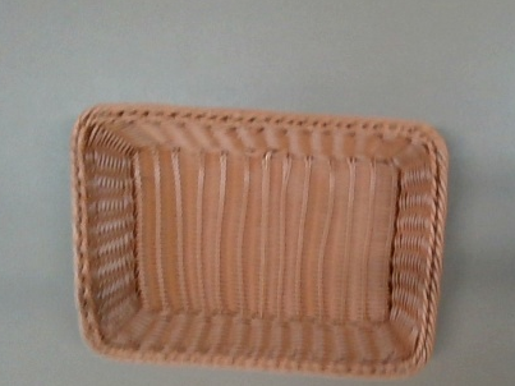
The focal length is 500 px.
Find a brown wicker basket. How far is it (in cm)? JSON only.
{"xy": [244, 238], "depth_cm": 52.0}
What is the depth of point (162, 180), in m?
0.510
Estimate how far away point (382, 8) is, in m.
0.484
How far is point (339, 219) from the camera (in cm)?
51.4
